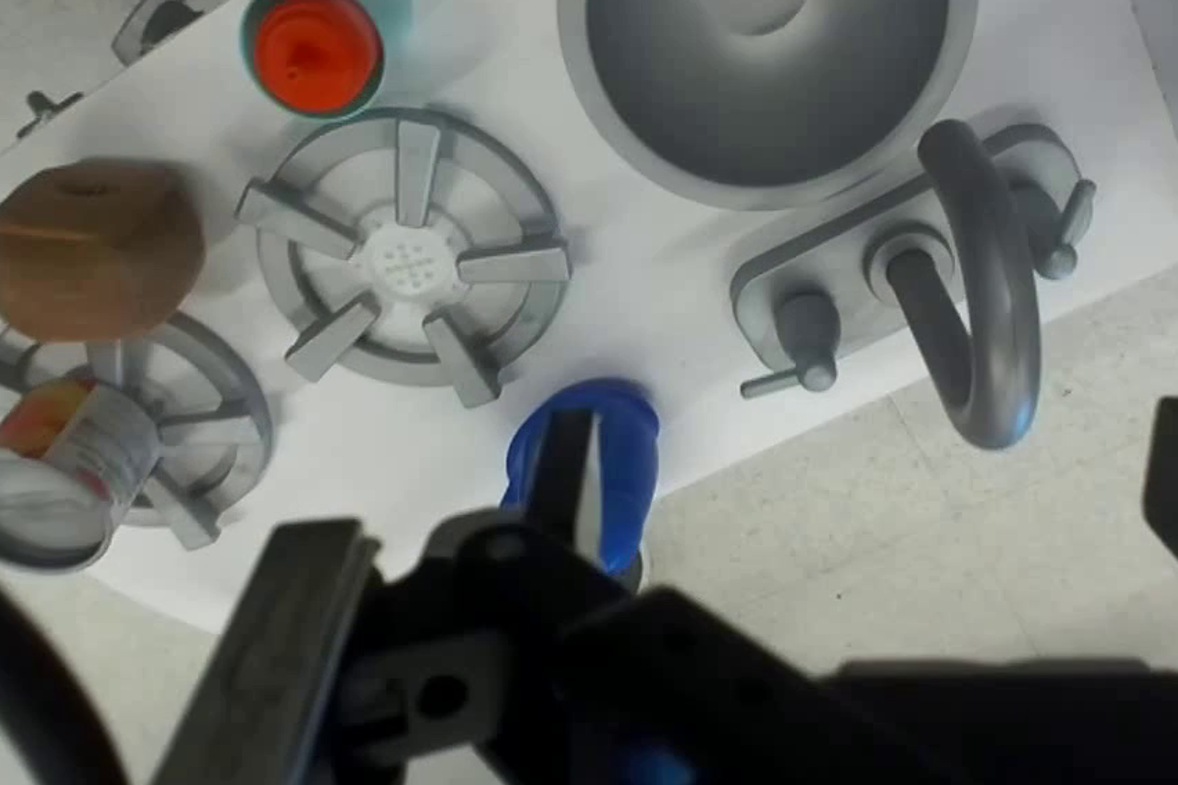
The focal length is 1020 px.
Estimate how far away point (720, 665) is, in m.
0.087
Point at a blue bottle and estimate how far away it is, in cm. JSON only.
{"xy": [631, 446], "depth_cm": 45.8}
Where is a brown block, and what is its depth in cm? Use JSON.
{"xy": [92, 249], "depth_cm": 37.2}
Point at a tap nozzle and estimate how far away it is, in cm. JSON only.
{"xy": [1005, 313], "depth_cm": 29.8}
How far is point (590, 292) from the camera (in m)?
0.462
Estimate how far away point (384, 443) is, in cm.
49.8
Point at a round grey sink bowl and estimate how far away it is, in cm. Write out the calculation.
Pixel: (573, 18)
Edge pixels: (558, 23), (973, 23)
Size in the image = 973 - 558 = 415 px
Physical size ~ 16.6 cm
Depth = focal length * physical size / size in the image = 1020 * 16.6 / 415 = 40.8 cm
